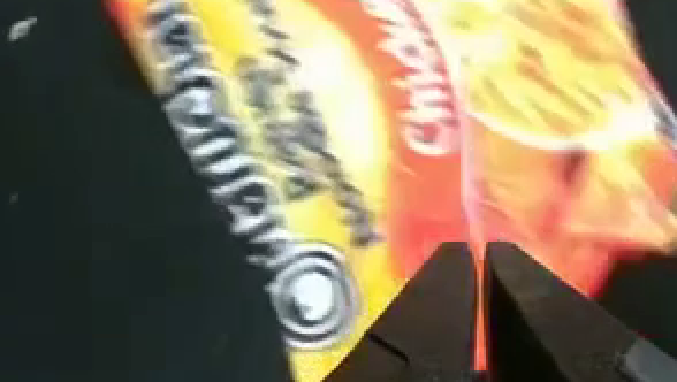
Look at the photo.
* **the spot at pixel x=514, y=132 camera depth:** 0.15 metres
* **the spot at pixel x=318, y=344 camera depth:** 0.17 metres
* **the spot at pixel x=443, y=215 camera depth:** 0.15 metres
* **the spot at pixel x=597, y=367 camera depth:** 0.07 metres
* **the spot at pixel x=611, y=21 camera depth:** 0.16 metres
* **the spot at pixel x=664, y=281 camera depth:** 0.17 metres
